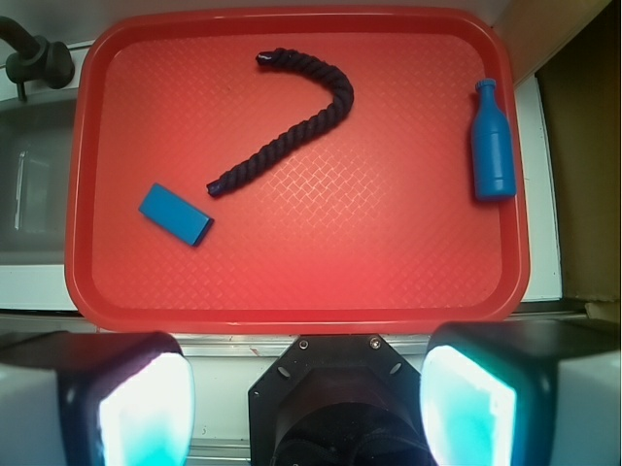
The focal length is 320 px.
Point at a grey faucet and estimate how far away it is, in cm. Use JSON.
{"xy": [29, 58], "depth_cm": 29.0}
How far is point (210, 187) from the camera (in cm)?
29.9
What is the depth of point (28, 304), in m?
0.302
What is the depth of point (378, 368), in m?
0.276
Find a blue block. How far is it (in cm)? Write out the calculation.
Location: (175, 214)
Edges: (146, 196), (203, 234)
Size in the image = √((203 - 146)² + (234 - 196)²) = 69 px
Actual size ≈ 6.5 cm
Depth = focal length · actual size / size in the image = 320 · 6.5 / 69 = 30.1 cm
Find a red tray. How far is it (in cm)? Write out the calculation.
Location: (292, 291)
Edges: (72, 169), (521, 169)
Size in the image = 521 - 72 = 449 px
Actual size ≈ 42.6 cm
Depth = focal length · actual size / size in the image = 320 · 42.6 / 449 = 30.4 cm
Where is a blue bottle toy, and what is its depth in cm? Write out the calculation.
Location: (492, 146)
Edges: (471, 140), (511, 137)
Size in the image = √((511 - 471)² + (140 - 137)²) = 40 px
Actual size ≈ 3.5 cm
Depth = focal length · actual size / size in the image = 320 · 3.5 / 40 = 28.0 cm
